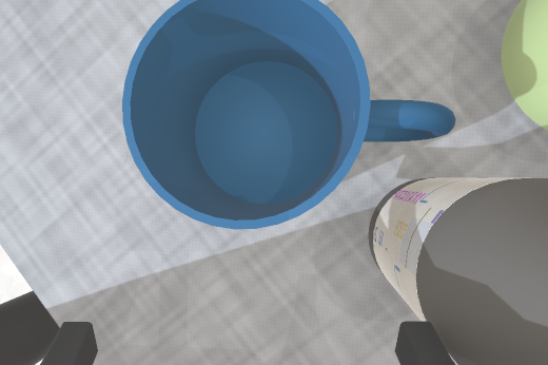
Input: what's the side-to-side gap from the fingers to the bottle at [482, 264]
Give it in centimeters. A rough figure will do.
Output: 6 cm to the right.
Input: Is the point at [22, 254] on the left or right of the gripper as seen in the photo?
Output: Left.
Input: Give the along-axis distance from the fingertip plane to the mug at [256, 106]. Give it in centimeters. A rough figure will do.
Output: 13 cm.
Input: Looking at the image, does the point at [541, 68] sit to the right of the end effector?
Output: Yes.
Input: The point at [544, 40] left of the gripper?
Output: No.
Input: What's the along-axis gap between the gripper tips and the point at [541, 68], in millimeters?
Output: 94 mm.
